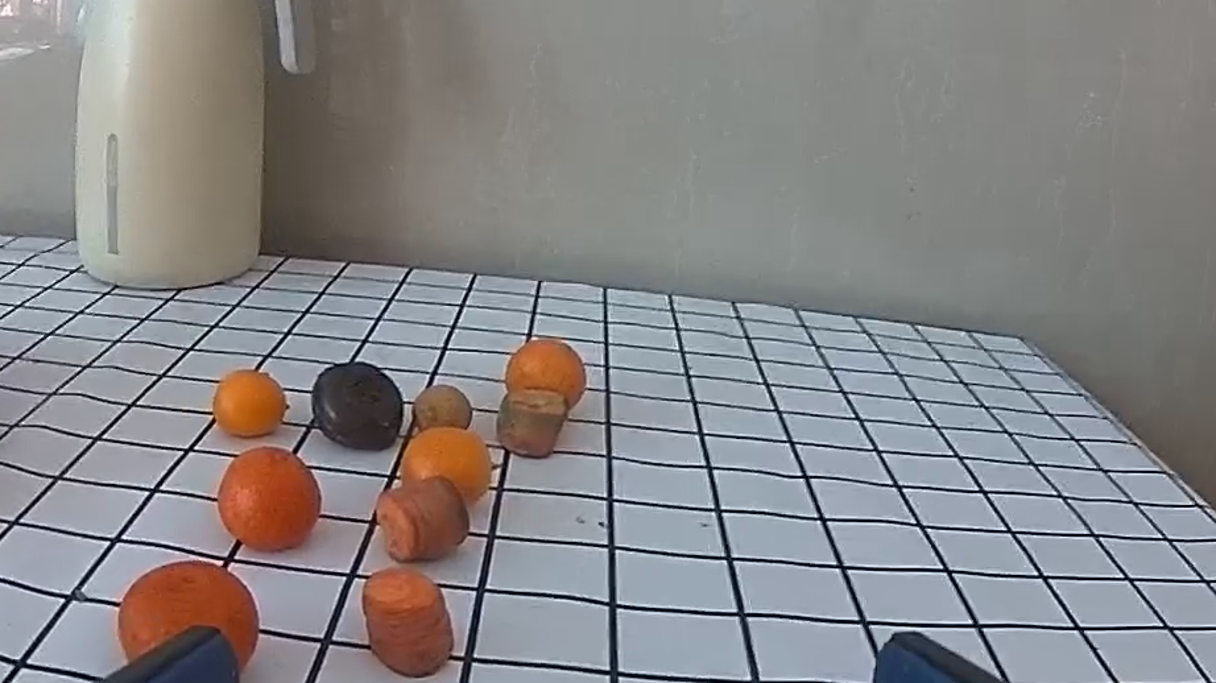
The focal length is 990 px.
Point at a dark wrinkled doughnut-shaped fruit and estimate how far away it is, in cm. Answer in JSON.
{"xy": [359, 406], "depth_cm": 43.5}
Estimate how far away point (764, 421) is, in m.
0.523
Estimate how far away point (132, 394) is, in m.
0.469
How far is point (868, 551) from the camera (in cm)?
40.0
